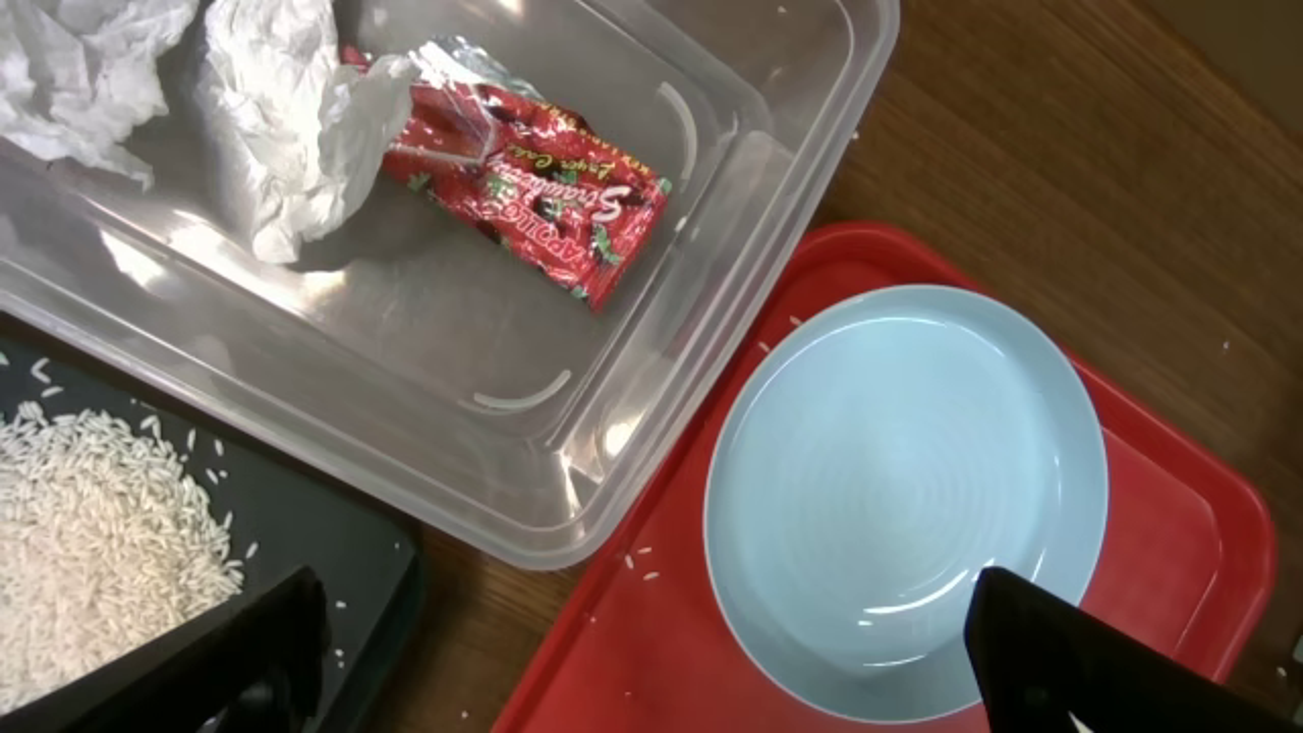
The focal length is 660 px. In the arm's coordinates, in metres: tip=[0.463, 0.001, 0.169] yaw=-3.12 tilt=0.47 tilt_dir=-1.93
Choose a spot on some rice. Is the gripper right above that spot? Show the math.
Rice: pixel (115, 546)
Spot straight below the gripper: (595, 492)
Gap right in the image ≈ -0.166 m
Gap up in the image ≈ -0.036 m
Image right, in the arm's axes = (cos(yaw), sin(yaw)) = (cos(-3.12), sin(-3.12)) = (-1.000, -0.022)
Image up, in the arm's axes = (-sin(yaw), cos(yaw)) = (0.022, -1.000)
Move = gap right × image right + gap up × image up = -0.166 × (-1.000, -0.022) + (-0.036) × (0.022, -1.000) = (0.165, 0.040) m
Target = tip + move = (0.463, 0.001) + (0.165, 0.040) = (0.628, 0.041) m
Length of the move = √(0.165² + 0.040²) = 0.170 m
Lined up (within 0.02 m)? 0.170 ≥ 0.02, so no
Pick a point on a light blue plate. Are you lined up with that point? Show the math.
Light blue plate: pixel (911, 471)
Spot straight below the gripper: (595, 492)
Gap right in the image ≈ 0.151 m
Gap up in the image ≈ -0.016 m (measured parallel to the ground, though from here the point appears above the landing spot)
Image right, in the arm's axes = (cos(yaw), sin(yaw)) = (cos(-3.12), sin(-3.12)) = (-1.000, -0.022)
Image up, in the arm's axes = (-sin(yaw), cos(yaw)) = (0.022, -1.000)
Move = gap right × image right + gap up × image up = 0.151 × (-1.000, -0.022) + (-0.016) × (0.022, -1.000) = (-0.151, 0.013) m
Target = tip + move = (0.463, 0.001) + (-0.151, 0.013) = (0.312, 0.014) m
Length of the move = √((-0.151)² + 0.013²) = 0.152 m
Lined up (within 0.02 m)? 0.152 ≥ 0.02, so no
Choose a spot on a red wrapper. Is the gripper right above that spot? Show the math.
Red wrapper: pixel (503, 155)
Spot straight below the gripper: (595, 492)
Gap right in the image ≈ -0.026 m
Gap up in the image ≈ 0.105 m
Image right, in the arm's axes = (cos(yaw), sin(yaw)) = (cos(-3.12), sin(-3.12)) = (-1.000, -0.022)
Image up, in the arm's axes = (-sin(yaw), cos(yaw)) = (0.022, -1.000)
Move = gap right × image right + gap up × image up = -0.026 × (-1.000, -0.022) + 0.105 × (0.022, -1.000) = (0.028, -0.104) m
Target = tip + move = (0.463, 0.001) + (0.028, -0.104) = (0.491, -0.103) m
Length of the move = √(0.028² + (-0.104)²) = 0.108 m
Lined up (within 0.02 m)? 0.108 ≥ 0.02, so no
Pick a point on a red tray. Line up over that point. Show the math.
Red tray: pixel (640, 668)
Spot straight below the gripper: (595, 492)
Gap right in the image ≈ 0.029 m
Gap up in the image ≈ -0.098 m
Image right, in the arm's axes = (cos(yaw), sin(yaw)) = (cos(-3.12), sin(-3.12)) = (-1.000, -0.022)
Image up, in the arm's axes = (-sin(yaw), cos(yaw)) = (0.022, -1.000)
Move = gap right × image right + gap up × image up = 0.029 × (-1.000, -0.022) + (-0.098) × (0.022, -1.000) = (-0.031, 0.097) m
Target = tip + move = (0.463, 0.001) + (-0.031, 0.097) = (0.432, 0.098) m
Length of the move = √((-0.031)² + 0.097²) = 0.102 m
Already lined up (within 0.02 m)? 0.102 ≥ 0.02, so no
